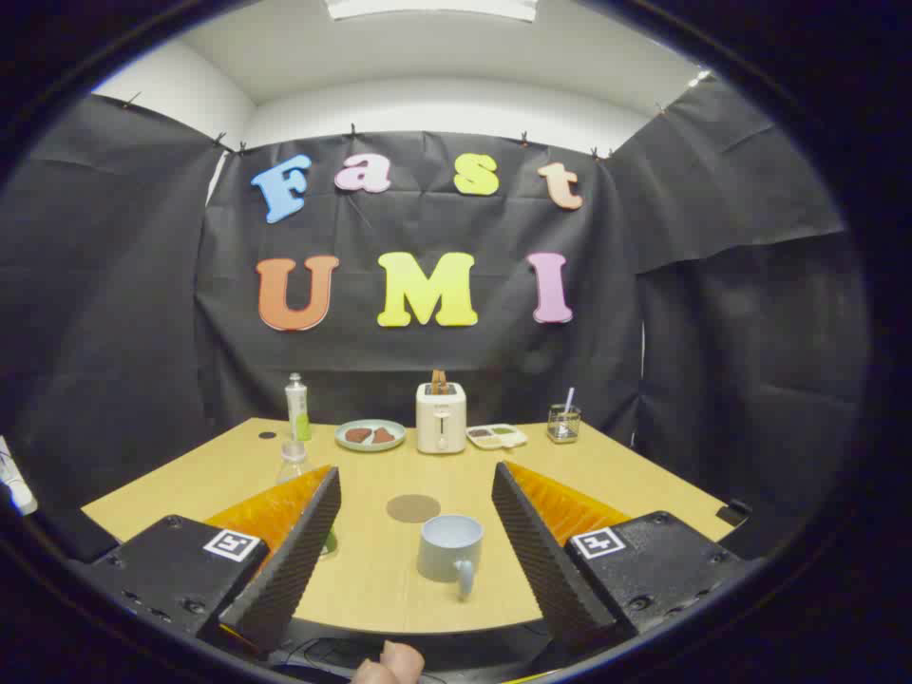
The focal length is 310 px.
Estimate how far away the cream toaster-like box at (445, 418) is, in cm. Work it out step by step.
True size: about 12.0 cm
Endpoints: (416, 418), (465, 418)
Size in pixels = 465 - 416 = 49 px
Depth = focal length * true size / size in pixels = 310 * 12.0 / 49 = 75.9 cm
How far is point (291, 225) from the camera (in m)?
1.03
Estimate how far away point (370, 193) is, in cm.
105.0
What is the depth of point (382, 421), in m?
0.94
